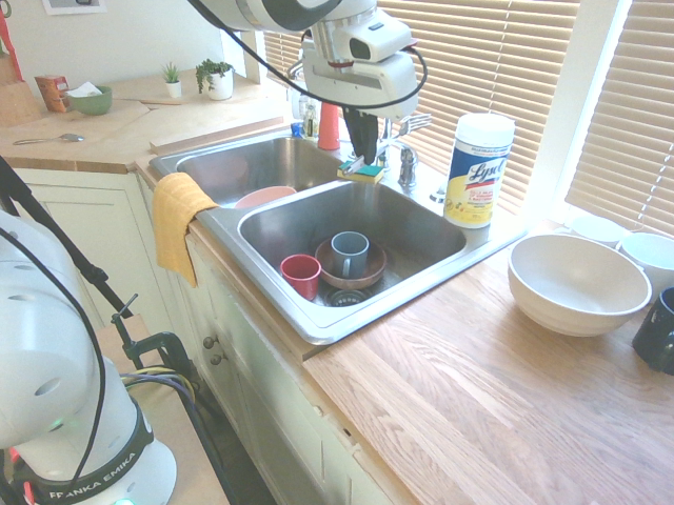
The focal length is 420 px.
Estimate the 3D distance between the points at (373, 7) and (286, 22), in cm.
12.5
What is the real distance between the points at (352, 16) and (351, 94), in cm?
10.3
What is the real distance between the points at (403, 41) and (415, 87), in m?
0.05
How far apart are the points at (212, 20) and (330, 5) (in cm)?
15.5
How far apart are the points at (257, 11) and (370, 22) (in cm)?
13.6
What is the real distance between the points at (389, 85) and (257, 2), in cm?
16.9
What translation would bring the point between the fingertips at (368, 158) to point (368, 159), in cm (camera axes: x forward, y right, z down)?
-1.5, -0.1, 0.5
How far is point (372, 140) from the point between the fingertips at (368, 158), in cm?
3.9
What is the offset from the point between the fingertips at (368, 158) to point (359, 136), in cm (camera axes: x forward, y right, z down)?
-2.9, -1.5, -2.7
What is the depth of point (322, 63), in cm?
57.9
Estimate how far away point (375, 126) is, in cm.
60.3
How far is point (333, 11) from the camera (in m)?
0.47
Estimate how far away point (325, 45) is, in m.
0.51
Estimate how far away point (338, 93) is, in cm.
58.4
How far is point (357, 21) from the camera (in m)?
0.48
